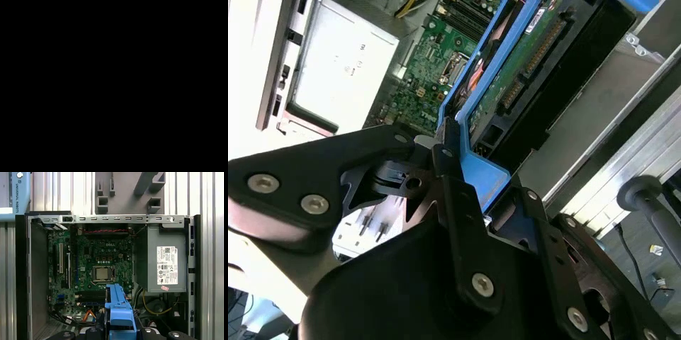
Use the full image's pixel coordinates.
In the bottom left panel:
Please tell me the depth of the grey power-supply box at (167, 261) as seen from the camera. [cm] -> 31.7
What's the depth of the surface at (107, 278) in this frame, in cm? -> 44.7
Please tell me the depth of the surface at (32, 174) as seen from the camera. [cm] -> 46.1
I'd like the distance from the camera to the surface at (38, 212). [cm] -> 31.9
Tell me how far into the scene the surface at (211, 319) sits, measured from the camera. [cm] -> 47.9
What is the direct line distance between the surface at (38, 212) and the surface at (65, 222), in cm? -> 7.4
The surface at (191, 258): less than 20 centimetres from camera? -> no
